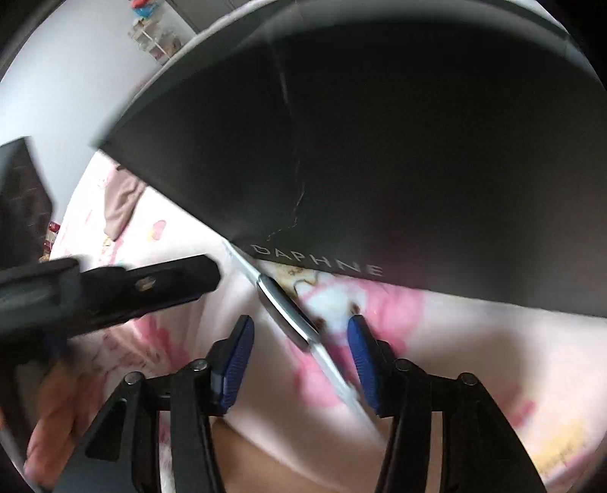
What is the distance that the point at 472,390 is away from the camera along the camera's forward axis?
56 millimetres

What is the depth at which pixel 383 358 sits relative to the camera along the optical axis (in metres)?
0.082

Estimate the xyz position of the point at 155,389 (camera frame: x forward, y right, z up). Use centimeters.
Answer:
(6.0, -5.0, -4.5)

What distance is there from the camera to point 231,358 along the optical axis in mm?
81

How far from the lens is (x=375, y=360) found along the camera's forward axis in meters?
0.082

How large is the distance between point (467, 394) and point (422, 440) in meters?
0.029

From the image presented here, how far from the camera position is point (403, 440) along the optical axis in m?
0.042

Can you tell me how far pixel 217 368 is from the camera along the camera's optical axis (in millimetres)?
73

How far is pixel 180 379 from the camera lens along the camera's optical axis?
6.2 cm

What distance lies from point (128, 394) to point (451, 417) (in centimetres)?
10.6

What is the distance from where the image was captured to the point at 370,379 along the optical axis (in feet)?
0.257

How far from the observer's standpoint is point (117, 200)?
23.0cm

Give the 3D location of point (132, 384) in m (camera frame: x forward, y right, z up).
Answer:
(0.056, -0.058, -0.043)

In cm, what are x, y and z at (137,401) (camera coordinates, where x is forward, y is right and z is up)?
(4.9, -5.1, -4.5)
